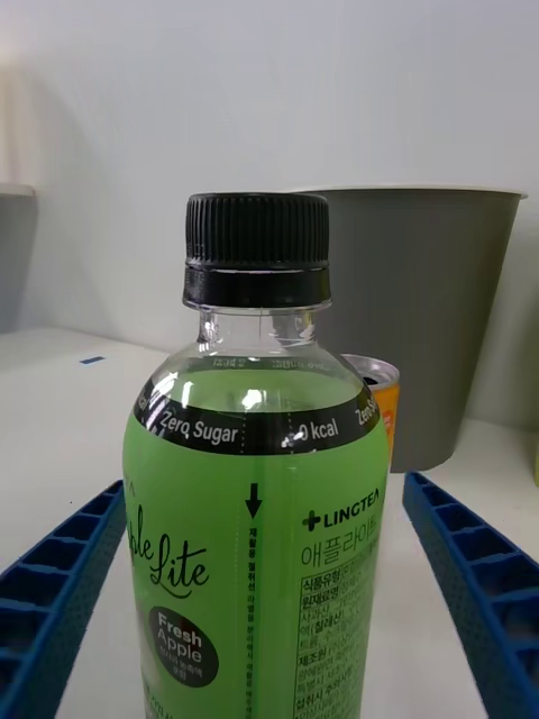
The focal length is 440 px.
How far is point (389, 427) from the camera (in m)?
0.210
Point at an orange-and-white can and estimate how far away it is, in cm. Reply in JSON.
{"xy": [382, 380], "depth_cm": 21.0}
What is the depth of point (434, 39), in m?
0.404
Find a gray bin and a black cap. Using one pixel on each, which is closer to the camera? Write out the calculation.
Gray bin: at (421, 283), depth ≈ 31.7 cm
Black cap: at (274, 251), depth ≈ 10.1 cm
Depths: 10.1 < 31.7
Closer to the camera: black cap
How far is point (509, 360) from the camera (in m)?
0.451
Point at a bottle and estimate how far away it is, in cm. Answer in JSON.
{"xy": [255, 488], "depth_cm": 9.4}
